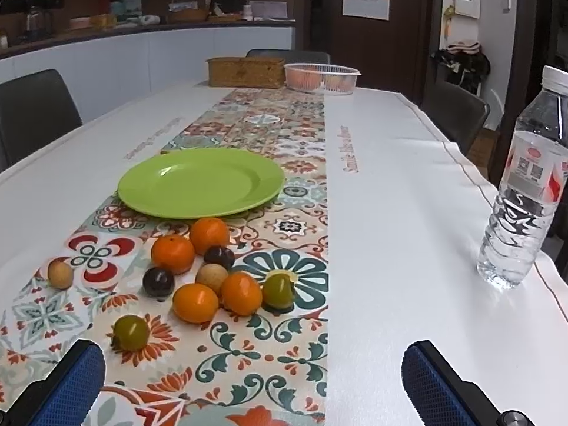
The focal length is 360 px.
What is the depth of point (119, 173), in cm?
53.7
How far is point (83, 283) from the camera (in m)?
0.317
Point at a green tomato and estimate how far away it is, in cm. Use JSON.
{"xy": [129, 332], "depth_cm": 24.2}
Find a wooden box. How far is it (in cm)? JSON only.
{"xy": [226, 72], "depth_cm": 114.6}
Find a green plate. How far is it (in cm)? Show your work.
Location: (194, 183)
Endpoints: (118, 191), (282, 174)
Span in pixels = √((282 − 118)² + (191 − 174)²) = 165 px
Actual span ≈ 21.6 cm
Depth = focal length × actual span / span in pixels = 360 × 21.6 / 165 = 47.1 cm
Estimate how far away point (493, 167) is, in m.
1.826
